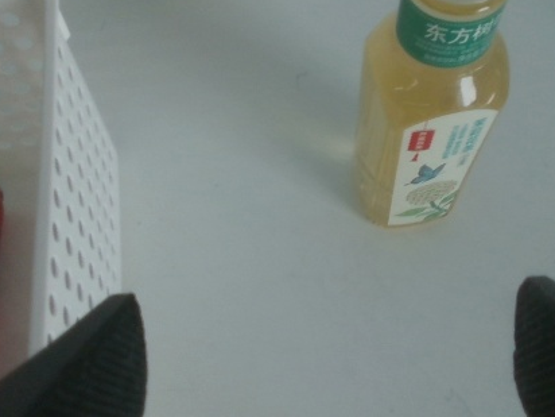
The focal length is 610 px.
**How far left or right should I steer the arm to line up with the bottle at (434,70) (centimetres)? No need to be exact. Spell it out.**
right by four centimetres

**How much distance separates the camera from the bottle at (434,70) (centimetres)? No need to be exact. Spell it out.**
twenty-four centimetres

